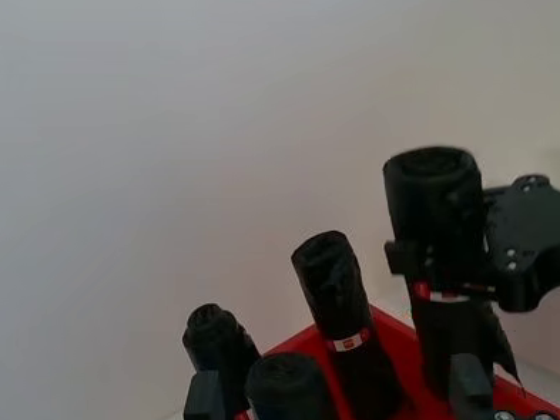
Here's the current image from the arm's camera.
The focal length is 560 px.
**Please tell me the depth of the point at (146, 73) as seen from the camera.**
47.8 centimeters.

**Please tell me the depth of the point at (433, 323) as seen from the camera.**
30.9 centimeters.

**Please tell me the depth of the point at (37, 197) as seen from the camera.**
46.3 centimeters.

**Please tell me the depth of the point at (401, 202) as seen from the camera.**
28.0 centimeters.

